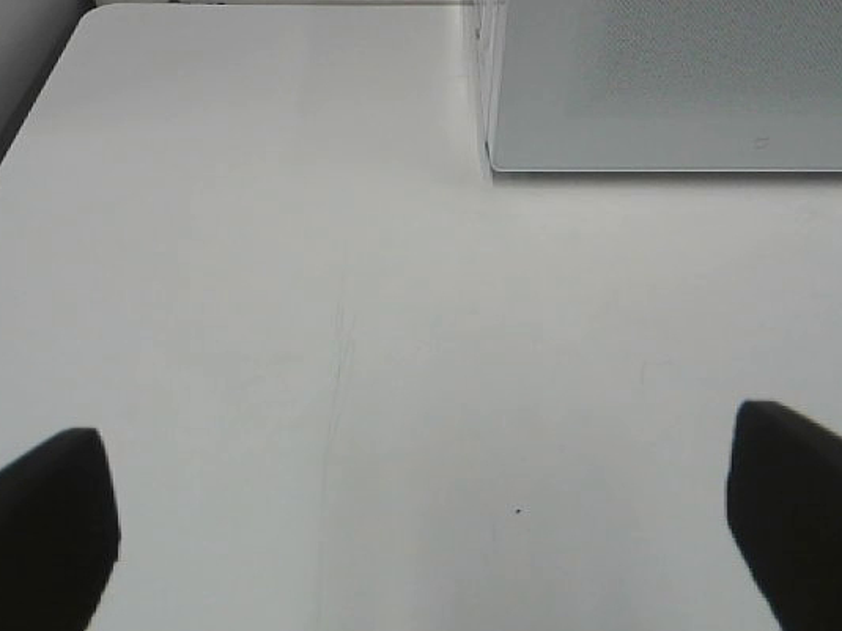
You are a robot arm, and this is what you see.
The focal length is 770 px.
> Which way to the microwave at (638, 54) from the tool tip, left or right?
right
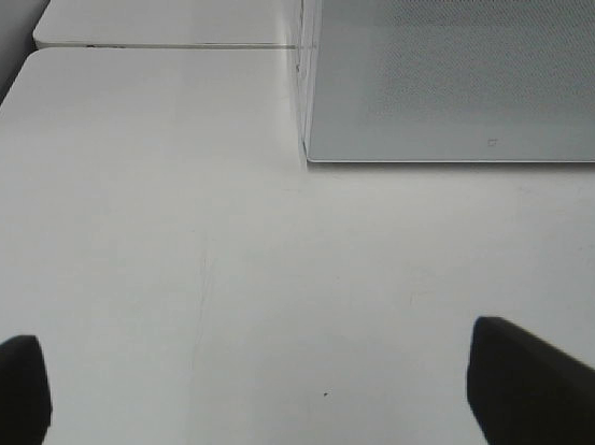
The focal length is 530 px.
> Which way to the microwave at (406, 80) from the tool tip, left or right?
right
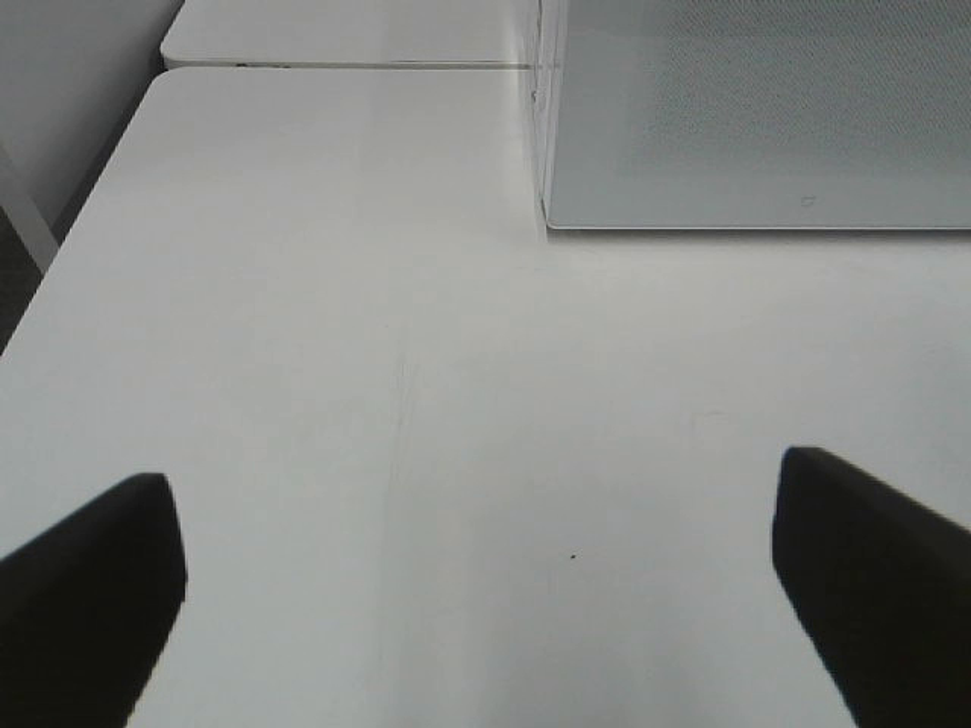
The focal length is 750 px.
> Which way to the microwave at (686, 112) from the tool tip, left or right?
right
